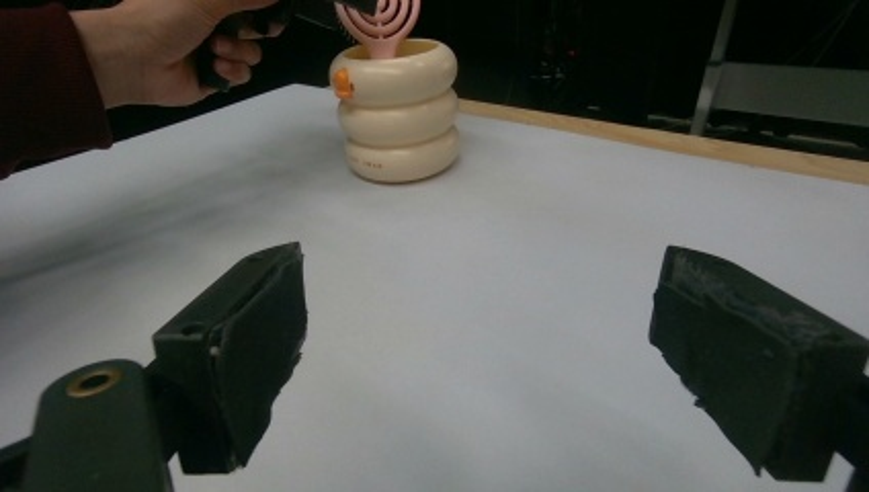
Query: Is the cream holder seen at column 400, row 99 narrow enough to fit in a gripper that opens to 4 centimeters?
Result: No.
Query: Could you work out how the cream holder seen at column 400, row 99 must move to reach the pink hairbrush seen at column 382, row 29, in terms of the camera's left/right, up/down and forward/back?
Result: 1.6 centimeters left, 6.0 centimeters up, 1.5 centimeters forward.
